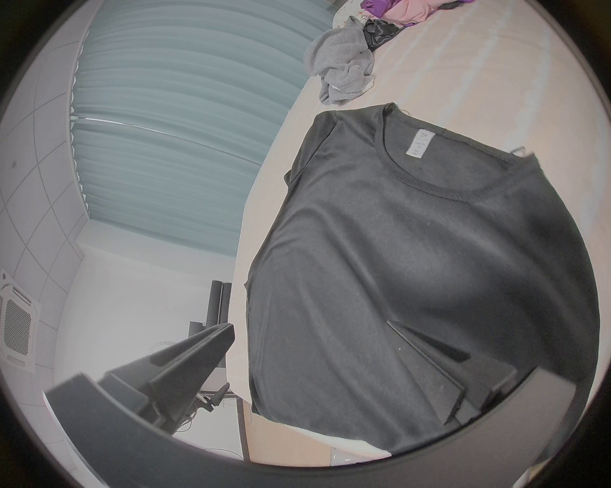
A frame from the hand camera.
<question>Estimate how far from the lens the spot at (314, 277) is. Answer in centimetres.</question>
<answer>23.3 centimetres.</answer>
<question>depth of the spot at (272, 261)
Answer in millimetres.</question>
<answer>395 millimetres.</answer>
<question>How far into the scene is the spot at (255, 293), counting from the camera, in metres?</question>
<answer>0.462 metres.</answer>
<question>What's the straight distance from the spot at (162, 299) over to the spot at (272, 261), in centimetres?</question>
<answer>237.9 centimetres.</answer>
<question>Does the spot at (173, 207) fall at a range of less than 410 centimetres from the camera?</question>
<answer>Yes.</answer>
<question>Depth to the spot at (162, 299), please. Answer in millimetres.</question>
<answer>1723 millimetres.</answer>
